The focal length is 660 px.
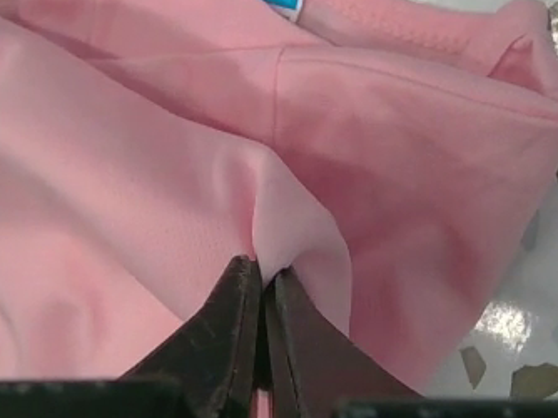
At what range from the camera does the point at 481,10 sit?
0.195 meters

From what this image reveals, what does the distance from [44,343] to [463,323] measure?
0.140 metres

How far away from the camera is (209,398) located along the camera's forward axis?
0.237 feet

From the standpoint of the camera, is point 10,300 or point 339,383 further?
point 10,300

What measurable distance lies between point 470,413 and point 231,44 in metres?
0.203

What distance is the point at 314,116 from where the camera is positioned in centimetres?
20.1

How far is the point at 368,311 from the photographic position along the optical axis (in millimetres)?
204

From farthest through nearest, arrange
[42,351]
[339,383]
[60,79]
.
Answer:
[42,351], [60,79], [339,383]

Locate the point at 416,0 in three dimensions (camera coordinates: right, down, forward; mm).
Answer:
(43, -65, 203)

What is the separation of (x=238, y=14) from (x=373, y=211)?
82 millimetres

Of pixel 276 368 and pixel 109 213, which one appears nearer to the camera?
pixel 276 368

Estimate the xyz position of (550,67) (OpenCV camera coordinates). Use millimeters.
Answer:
(68, -35, 164)

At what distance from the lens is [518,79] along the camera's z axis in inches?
6.74

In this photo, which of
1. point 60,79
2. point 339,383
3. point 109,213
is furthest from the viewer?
point 60,79

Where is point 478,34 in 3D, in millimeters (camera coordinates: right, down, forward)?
(58, -50, 189)

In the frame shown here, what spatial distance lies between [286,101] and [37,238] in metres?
0.095

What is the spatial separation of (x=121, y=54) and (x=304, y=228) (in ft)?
0.433

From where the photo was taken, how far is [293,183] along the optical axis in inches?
6.32

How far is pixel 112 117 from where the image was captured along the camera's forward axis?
0.614 ft

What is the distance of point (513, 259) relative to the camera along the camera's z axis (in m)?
0.202

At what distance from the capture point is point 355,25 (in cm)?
21.0

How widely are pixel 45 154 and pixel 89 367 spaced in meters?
0.078

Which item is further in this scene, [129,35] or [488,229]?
[129,35]
